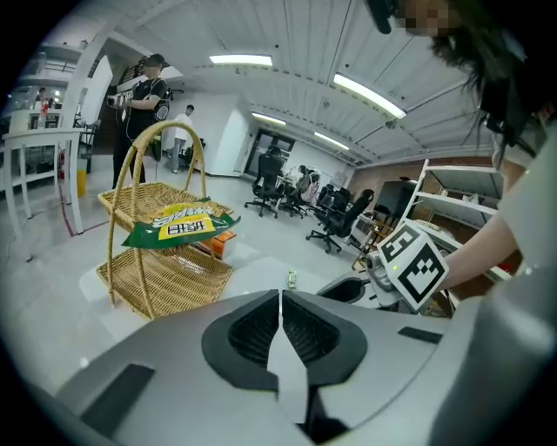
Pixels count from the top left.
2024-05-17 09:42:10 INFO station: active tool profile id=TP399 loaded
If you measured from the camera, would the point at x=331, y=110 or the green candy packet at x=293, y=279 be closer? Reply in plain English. It's the green candy packet at x=293, y=279.
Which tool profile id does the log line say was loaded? The log line says tool profile TP399 was loaded.
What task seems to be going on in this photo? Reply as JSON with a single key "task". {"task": "handling packaged items at a tabletop display"}
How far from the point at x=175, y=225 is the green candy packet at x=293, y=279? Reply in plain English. Roughly 41.6 cm in a straight line.
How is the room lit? Bright ceiling strip lights
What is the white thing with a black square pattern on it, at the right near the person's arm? A visual marker (fiducial tag)
